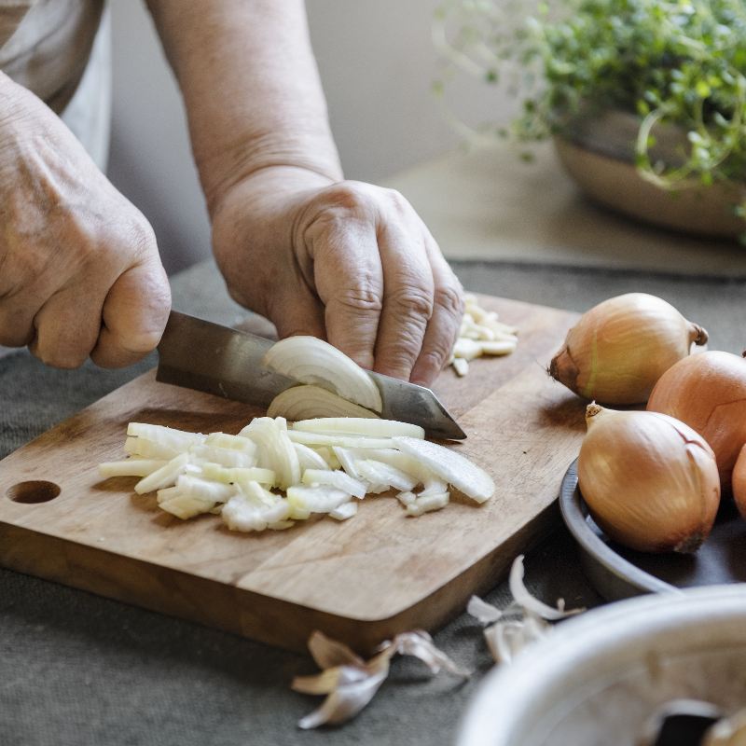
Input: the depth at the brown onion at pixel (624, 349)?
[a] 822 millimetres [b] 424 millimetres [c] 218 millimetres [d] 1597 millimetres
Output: [a]
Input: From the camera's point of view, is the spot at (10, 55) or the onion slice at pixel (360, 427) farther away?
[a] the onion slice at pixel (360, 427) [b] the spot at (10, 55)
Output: [b]
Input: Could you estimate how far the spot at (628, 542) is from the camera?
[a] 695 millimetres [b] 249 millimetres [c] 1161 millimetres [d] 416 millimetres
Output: [a]
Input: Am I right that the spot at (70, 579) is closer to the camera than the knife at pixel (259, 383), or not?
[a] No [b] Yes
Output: [b]
